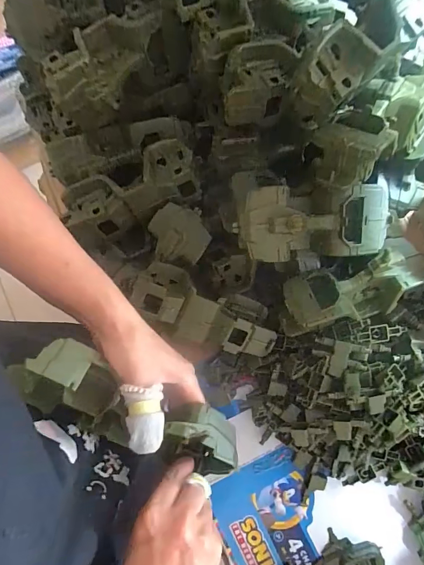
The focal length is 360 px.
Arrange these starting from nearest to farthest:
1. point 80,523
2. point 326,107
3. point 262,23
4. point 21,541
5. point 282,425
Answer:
point 21,541, point 80,523, point 326,107, point 282,425, point 262,23

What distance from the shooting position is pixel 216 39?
0.44 m

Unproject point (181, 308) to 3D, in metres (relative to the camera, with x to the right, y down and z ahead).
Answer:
(-0.034, 0.037, 0.446)

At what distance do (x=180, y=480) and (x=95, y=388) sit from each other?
0.314 feet

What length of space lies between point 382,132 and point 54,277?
35.1 centimetres

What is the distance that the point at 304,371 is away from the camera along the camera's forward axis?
0.43 meters

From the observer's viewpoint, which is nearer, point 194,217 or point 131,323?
point 131,323

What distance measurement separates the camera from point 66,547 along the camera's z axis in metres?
0.20

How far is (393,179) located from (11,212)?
1.566 feet

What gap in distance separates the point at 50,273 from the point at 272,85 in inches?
12.26

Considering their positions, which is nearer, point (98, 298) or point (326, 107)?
point (98, 298)

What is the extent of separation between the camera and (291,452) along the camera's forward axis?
0.47 metres

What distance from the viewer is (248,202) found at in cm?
39.6

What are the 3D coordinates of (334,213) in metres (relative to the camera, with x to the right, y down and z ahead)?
(0.144, -0.073, 0.421)

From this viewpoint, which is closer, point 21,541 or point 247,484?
point 21,541

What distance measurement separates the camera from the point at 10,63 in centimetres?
134.7

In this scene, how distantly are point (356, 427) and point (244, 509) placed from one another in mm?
195

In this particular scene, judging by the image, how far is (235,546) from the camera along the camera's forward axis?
425mm

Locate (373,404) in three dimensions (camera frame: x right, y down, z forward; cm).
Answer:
(19.1, 14.5, 38.8)

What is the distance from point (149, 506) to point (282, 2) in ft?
1.78

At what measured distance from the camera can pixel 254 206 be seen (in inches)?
15.66

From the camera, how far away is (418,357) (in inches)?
15.51

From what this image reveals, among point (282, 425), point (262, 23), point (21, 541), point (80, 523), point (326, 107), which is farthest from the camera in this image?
point (262, 23)
